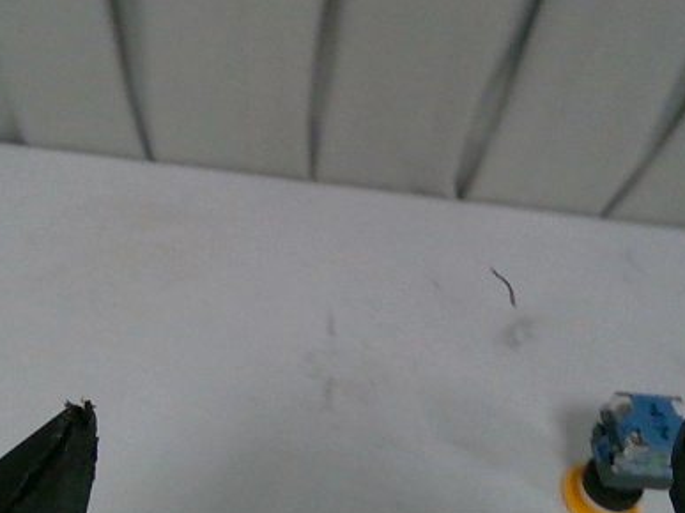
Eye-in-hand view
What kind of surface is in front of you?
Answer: It's a plain, whitish flat surface with a few faint smudges and a small dark mark.
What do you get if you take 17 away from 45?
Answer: Taking 17 away from 45 leaves 28.
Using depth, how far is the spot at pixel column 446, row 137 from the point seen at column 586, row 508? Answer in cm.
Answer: 24.9 cm
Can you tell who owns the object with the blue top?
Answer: No, I can't tell.
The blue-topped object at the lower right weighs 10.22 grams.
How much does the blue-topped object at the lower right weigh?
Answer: It weighs 10.22 grams.
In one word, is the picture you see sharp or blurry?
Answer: Blurry
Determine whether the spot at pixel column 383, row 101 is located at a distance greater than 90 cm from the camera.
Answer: No
